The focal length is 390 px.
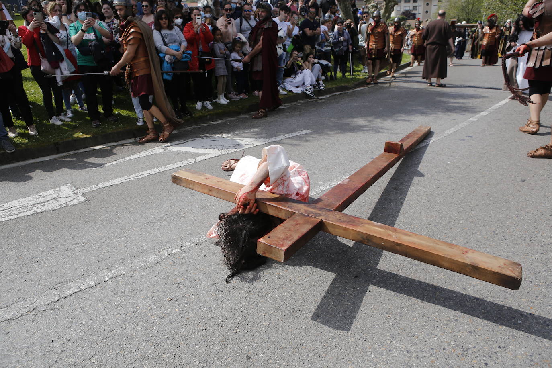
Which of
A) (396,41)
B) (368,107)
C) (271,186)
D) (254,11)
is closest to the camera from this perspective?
(271,186)

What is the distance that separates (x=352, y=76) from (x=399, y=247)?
11.6 meters

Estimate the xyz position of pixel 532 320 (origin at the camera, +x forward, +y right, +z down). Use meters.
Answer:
(2.11, 1.40, 0.74)

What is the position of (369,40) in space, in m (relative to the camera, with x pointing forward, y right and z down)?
(11.62, 2.79, -4.29)

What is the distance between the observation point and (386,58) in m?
11.7

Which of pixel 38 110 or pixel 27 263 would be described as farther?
pixel 38 110

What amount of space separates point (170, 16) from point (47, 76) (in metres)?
2.21

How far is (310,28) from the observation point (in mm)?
10367

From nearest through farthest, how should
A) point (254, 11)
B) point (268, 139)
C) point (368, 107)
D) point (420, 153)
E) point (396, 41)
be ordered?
point (420, 153), point (268, 139), point (368, 107), point (254, 11), point (396, 41)

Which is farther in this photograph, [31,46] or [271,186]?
[31,46]

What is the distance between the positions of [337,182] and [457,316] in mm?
2059

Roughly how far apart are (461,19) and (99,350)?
92.6 m

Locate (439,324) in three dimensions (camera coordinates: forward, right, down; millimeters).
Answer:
(2102, 885, 763)

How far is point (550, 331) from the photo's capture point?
203 cm

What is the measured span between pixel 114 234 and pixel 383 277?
2099 mm

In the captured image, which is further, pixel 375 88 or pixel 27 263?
pixel 375 88

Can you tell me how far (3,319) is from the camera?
2.20m

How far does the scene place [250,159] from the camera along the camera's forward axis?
10.3ft

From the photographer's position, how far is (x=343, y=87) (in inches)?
432

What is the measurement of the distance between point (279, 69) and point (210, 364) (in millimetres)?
8797

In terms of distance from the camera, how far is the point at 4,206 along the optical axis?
12.2ft

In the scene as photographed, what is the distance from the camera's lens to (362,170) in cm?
320

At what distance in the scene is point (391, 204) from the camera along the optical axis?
3.53 m
